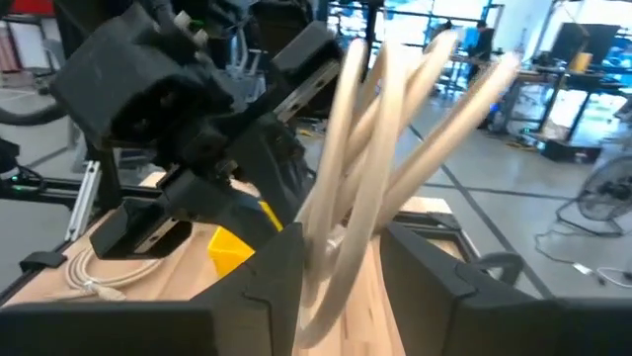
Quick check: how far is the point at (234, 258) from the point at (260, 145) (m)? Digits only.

0.353

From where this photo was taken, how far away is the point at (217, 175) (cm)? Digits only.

18.8

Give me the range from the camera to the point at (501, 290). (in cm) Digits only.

6.2

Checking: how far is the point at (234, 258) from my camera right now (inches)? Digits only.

18.9

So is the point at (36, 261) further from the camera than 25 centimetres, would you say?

yes

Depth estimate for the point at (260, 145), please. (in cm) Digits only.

16.7

